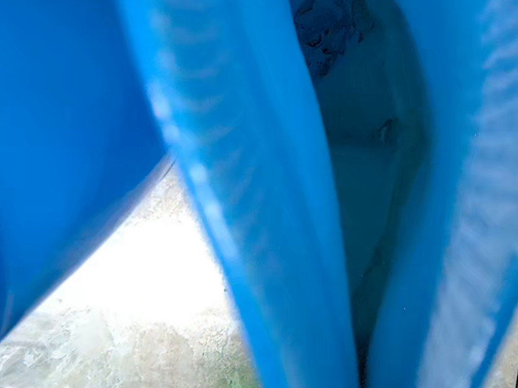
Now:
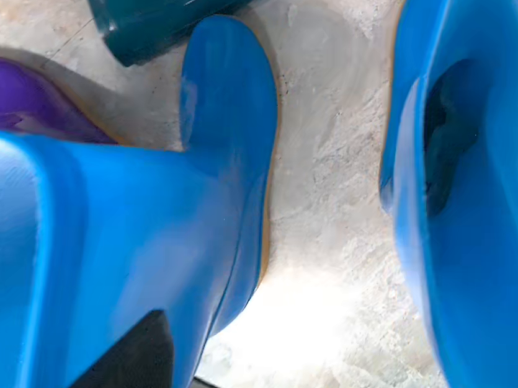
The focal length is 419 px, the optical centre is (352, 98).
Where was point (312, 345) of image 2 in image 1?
[148, 302]
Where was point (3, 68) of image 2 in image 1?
out of view
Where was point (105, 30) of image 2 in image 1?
out of view
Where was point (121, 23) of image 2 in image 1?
out of view
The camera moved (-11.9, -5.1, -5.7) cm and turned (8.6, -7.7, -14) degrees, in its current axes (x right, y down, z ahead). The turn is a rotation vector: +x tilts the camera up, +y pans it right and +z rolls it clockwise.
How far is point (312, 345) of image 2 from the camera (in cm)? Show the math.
In image 1: (148, 302)
Lens distortion: small, but non-square pixels can throw off triangulation
Depth: about 38.8 cm
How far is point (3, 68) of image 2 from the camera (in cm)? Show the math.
In image 1: out of view, so can't triangulate
Depth: about 36.4 cm
